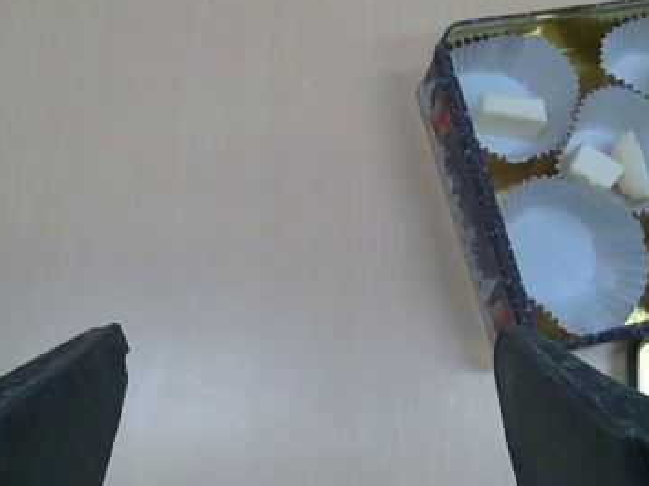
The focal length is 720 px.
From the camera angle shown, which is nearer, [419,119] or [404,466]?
[404,466]

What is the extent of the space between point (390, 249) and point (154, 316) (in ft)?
0.410

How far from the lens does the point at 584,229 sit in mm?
367

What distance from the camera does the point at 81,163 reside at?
0.374 m

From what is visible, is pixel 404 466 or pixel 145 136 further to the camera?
pixel 145 136

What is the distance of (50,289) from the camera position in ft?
1.158

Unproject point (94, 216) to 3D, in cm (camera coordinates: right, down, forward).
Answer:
(-11.7, -1.3, 36.6)

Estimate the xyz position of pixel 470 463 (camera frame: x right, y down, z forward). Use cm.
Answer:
(7.2, 10.8, 34.7)

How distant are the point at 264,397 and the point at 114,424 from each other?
20.6cm

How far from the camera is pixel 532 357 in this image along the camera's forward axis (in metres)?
0.126

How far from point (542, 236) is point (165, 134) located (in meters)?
0.206

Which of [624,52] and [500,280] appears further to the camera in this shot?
[624,52]

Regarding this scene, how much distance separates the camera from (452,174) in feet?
1.227

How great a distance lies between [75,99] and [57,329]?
124 mm

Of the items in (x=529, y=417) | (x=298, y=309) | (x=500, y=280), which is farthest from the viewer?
(x=298, y=309)

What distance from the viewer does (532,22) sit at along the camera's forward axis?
380mm

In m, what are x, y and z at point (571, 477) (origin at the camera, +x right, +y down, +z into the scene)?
(0.037, 0.035, 0.104)

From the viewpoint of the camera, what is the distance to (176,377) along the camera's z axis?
34.6 centimetres

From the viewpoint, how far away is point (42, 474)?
0.358 ft

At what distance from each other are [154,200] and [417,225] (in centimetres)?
13.9

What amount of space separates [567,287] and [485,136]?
8.9cm

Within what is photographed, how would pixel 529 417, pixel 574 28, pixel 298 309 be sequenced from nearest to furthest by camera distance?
pixel 529 417, pixel 298 309, pixel 574 28

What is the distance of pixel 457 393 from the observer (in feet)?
1.170
